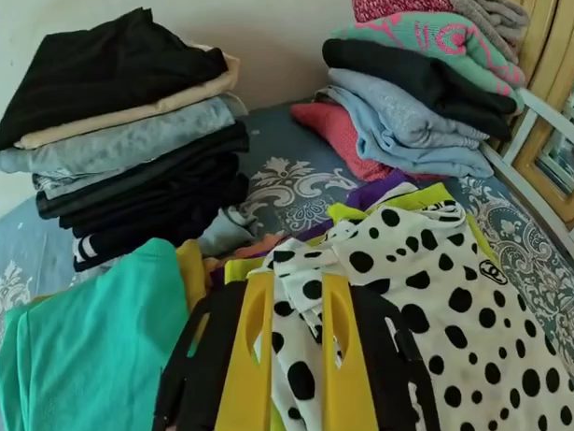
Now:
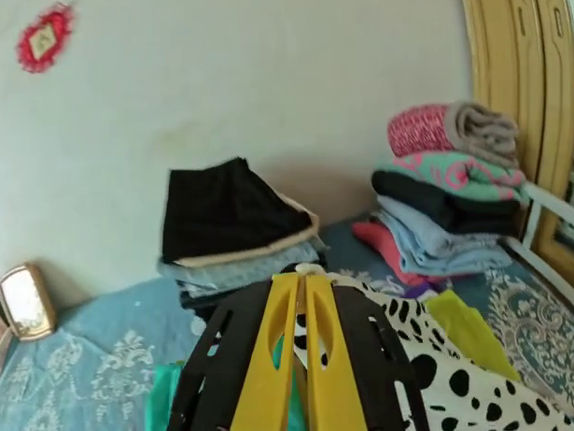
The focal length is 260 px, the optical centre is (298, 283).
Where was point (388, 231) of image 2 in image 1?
[342, 109]
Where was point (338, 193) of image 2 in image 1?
[276, 67]
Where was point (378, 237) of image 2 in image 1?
[326, 119]
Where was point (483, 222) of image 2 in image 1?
[474, 111]
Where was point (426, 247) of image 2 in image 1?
[395, 129]
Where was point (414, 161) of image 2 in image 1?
[389, 22]
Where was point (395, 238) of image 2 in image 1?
[352, 117]
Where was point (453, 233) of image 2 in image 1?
[437, 112]
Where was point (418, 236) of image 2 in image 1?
[385, 115]
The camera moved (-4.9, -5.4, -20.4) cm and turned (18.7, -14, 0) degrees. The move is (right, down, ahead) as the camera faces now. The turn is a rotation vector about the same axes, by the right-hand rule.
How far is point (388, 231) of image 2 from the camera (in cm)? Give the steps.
Same point in image 1: (342, 109)
Lens distortion: too large to triangulate
Estimated depth ~ 77.3 cm
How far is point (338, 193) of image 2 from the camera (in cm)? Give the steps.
Same point in image 1: (276, 67)
Lens distortion: too large to triangulate
Estimated depth ~ 98.1 cm
